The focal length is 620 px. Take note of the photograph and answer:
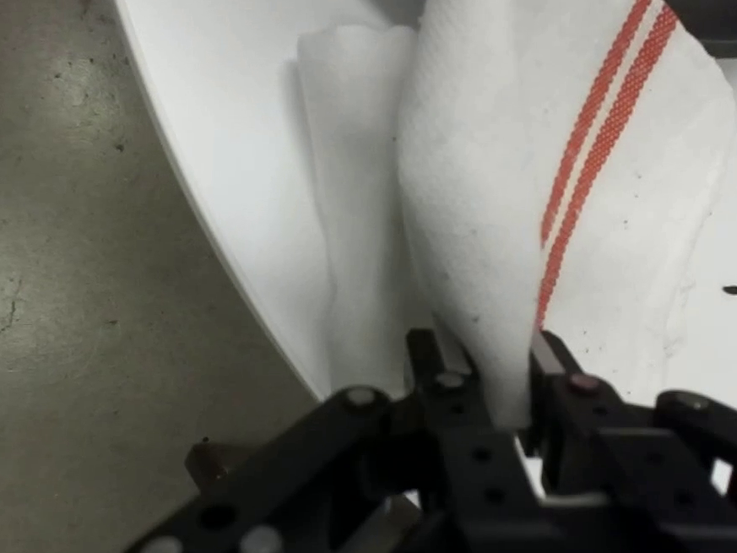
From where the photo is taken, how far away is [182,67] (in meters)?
0.223

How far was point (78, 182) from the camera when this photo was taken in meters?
0.879

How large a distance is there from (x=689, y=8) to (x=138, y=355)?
2.775 ft

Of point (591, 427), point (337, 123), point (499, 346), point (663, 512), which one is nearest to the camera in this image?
point (663, 512)

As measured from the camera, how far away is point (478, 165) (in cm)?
14.1

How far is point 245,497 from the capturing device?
93 millimetres

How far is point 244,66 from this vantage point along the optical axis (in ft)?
0.752

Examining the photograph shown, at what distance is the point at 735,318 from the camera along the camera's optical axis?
0.332 metres

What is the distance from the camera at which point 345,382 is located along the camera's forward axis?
0.234 meters

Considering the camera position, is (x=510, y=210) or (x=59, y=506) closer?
(x=510, y=210)

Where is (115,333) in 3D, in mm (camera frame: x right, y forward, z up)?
(-375, 912, -84)

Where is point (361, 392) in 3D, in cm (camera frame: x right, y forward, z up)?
(-0.1, 12.1, -2.3)

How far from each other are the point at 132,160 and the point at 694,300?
796 mm

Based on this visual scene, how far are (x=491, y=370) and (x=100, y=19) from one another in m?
0.925

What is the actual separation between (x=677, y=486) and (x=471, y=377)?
0.049 metres

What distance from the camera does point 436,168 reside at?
0.462 ft

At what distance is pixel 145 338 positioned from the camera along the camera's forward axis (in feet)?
3.046

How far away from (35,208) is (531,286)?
34.73 inches

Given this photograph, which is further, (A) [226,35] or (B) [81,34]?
(B) [81,34]

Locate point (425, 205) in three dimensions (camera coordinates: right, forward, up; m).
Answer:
(0.013, 0.143, 0.016)

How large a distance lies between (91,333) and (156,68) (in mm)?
773

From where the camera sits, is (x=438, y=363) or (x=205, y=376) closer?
(x=438, y=363)

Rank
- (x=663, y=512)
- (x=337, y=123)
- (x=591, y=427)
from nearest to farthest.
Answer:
(x=663, y=512) → (x=591, y=427) → (x=337, y=123)
